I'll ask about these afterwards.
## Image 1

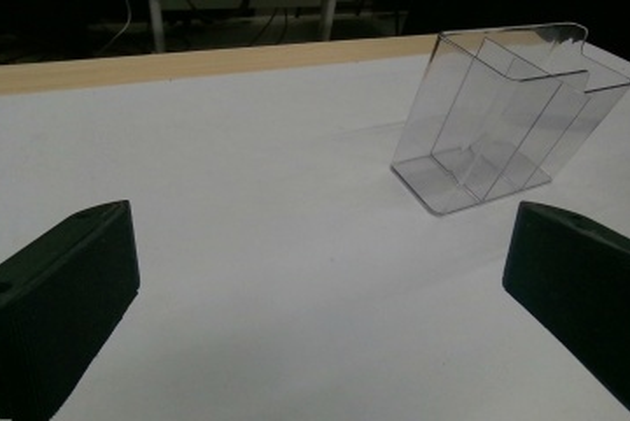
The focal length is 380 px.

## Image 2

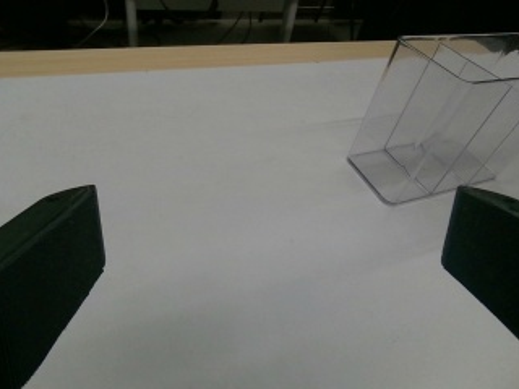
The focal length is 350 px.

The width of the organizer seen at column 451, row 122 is 16.1 cm.
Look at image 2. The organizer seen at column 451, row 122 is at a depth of 21.1 cm.
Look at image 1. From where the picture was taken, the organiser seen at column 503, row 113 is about 20.5 cm away.
